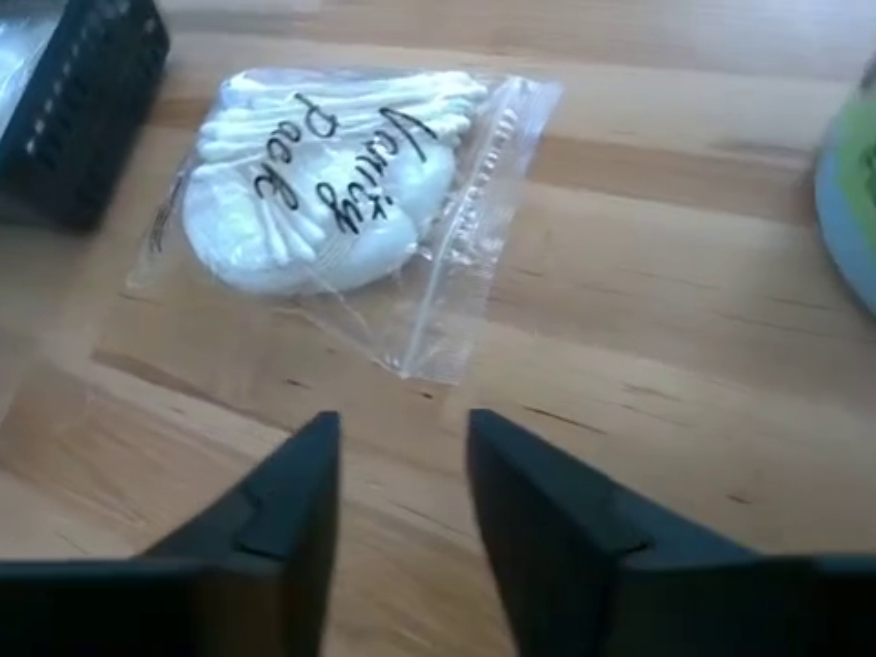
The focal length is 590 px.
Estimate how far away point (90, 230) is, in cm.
21.1
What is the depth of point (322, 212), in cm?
15.3
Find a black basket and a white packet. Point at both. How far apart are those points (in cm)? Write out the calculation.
Black basket: pixel (46, 183), depth: about 18.0 cm
White packet: pixel (338, 210), depth: about 15.2 cm
Difference in the image plane: about 9.1 cm
Depth difference = 18.0 - 15.2 = 2.8 cm
Total distance = sqrt(difference in the image plane^2 + depth difference^2) = sqrt(9.1^2 + 2.8^2) = 9.5 cm
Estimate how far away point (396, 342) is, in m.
0.161
